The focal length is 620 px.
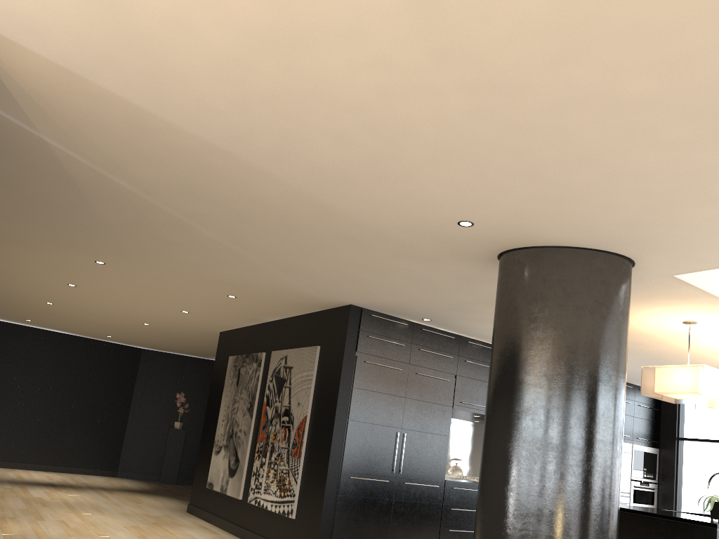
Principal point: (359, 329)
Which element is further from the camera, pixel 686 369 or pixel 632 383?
pixel 632 383

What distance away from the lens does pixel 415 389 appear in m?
6.94

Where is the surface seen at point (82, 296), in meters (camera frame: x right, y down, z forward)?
(-3.68, -0.43, 8.24)

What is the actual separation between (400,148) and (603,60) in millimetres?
1082

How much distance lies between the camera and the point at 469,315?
251 inches

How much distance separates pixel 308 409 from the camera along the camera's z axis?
678 centimetres

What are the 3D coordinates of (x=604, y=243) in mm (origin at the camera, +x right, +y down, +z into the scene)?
(1564, -543, 3961)

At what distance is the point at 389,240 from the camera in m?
4.44

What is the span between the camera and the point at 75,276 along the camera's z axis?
7.04 metres

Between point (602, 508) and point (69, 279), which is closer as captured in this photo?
point (602, 508)

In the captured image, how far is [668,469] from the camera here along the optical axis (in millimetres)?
9338

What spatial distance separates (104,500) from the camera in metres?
9.25

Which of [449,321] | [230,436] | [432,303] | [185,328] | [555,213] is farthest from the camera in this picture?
[185,328]

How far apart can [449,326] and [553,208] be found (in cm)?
357

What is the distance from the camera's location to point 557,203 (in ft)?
11.3

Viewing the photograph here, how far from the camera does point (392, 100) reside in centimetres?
267

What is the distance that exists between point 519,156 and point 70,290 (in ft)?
22.0

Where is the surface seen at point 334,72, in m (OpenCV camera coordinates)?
(-0.10, -1.04, 2.52)

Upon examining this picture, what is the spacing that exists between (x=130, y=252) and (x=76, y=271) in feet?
4.97

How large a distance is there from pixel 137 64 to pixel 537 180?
1.99 metres

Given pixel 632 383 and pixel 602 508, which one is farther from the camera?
pixel 632 383

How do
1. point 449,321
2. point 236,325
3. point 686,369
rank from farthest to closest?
point 236,325 > point 449,321 > point 686,369

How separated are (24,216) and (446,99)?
3.93 meters
